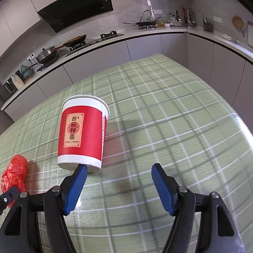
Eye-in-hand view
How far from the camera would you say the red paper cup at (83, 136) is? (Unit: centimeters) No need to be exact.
Around 11 centimeters.
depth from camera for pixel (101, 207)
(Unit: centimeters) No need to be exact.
11 centimeters, roughly.
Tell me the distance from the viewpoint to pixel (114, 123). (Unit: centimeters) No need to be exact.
It's 19 centimeters away.
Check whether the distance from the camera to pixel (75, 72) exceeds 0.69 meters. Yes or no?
Yes
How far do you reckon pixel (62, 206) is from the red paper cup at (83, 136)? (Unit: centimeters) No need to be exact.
Estimated: 7 centimeters.
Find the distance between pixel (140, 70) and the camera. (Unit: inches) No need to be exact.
11 inches.
